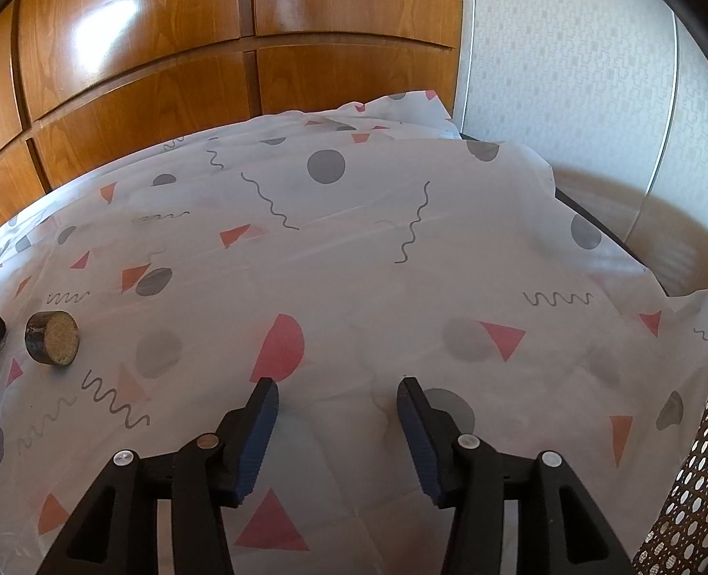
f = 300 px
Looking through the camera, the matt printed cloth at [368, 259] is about 18.7 cm away.
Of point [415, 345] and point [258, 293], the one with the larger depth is point [258, 293].
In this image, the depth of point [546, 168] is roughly 23.4 cm.
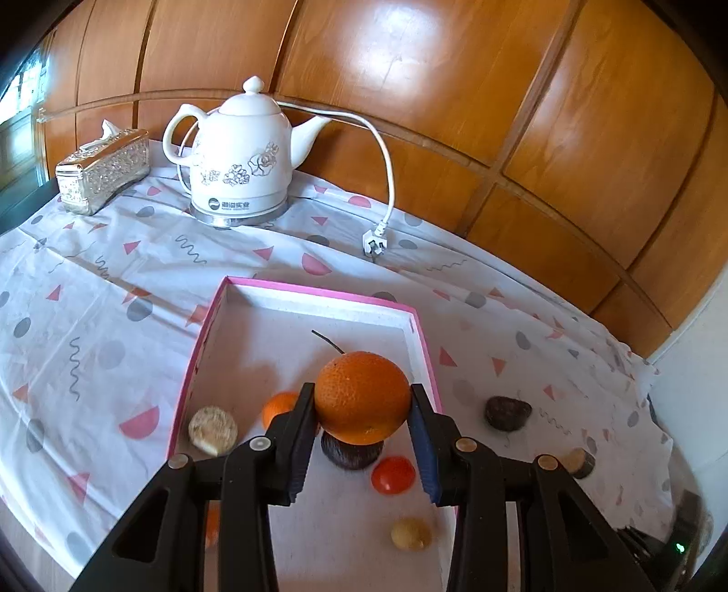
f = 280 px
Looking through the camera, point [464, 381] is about 27.8 cm away.
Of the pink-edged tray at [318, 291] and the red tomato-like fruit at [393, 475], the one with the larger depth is the pink-edged tray.
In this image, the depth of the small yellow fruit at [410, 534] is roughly 13.8 cm.
